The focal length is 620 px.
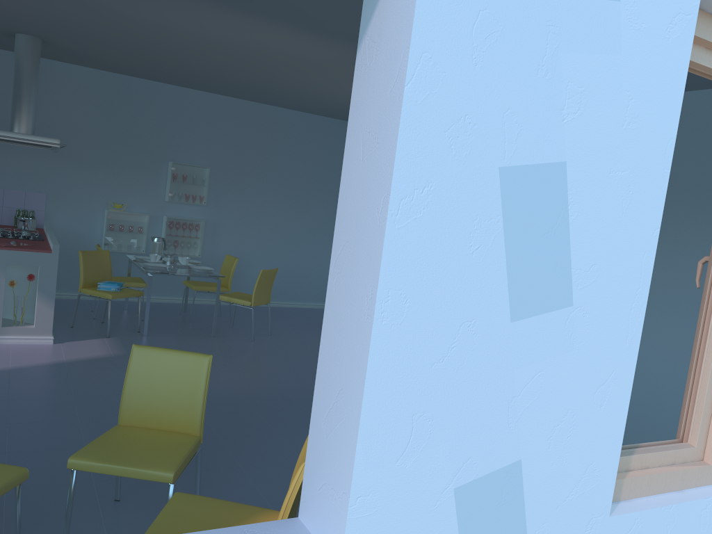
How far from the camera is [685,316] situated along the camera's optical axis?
4.02m

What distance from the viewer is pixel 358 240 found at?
119 cm

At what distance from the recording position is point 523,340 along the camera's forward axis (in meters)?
1.30

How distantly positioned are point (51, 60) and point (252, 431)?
4.84 metres

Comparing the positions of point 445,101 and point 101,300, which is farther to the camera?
point 101,300

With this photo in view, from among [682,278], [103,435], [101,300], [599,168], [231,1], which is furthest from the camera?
[101,300]

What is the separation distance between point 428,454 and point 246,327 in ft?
17.8

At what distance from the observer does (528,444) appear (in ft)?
4.45

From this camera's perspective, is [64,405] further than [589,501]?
Yes

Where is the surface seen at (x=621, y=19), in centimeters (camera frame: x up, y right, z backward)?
(52, 56, -130)

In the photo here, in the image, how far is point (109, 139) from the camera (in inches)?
266

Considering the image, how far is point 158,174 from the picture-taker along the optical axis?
7051 millimetres

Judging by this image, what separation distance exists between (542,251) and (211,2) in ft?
10.3

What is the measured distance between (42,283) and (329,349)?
14.2ft

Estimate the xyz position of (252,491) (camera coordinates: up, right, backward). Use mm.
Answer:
(-1066, -492, -2921)

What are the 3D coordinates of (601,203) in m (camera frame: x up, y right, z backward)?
(0.14, 0.54, -1.36)

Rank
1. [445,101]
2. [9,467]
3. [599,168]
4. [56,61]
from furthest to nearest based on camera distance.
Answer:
[56,61] > [9,467] > [599,168] > [445,101]

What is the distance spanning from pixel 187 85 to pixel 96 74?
37.0 inches

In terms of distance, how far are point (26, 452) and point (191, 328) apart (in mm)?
3123

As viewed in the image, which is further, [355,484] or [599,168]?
[599,168]

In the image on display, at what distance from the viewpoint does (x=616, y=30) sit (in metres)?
1.30

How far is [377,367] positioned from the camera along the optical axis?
1.14m

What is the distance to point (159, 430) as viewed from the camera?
257 centimetres
